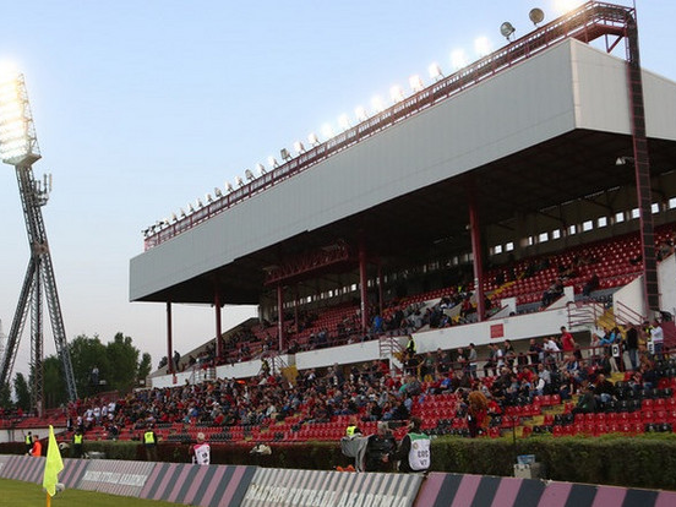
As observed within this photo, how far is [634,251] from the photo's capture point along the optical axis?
38110 mm

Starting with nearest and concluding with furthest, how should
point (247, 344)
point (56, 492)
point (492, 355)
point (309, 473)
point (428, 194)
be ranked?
point (309, 473)
point (56, 492)
point (492, 355)
point (428, 194)
point (247, 344)

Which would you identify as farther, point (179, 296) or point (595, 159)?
point (179, 296)

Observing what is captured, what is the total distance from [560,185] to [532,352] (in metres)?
12.6

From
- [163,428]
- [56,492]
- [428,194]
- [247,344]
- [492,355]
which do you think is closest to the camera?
[56,492]

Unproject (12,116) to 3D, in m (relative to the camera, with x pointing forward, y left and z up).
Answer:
(77.14, 25.82, 10.85)

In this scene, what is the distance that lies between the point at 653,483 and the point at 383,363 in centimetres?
2495

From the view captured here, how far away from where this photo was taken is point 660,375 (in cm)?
2441

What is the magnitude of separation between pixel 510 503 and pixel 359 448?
6038 millimetres

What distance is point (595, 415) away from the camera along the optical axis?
24076mm

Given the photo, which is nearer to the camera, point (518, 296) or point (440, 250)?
point (518, 296)

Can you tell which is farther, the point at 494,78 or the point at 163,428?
the point at 163,428

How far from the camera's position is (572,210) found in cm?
4556

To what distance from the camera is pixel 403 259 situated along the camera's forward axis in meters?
57.2

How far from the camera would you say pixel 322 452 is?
27672 mm

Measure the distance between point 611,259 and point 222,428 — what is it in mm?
18960

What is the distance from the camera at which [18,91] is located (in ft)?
252

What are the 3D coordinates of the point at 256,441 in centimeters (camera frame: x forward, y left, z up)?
(3792, 315, -728)

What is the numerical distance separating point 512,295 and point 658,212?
6886 mm

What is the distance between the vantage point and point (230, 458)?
1261 inches

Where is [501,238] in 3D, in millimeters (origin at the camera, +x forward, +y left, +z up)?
(50046, -8284, 775)

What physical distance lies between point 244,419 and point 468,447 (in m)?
21.3

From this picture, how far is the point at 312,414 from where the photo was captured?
38863 mm
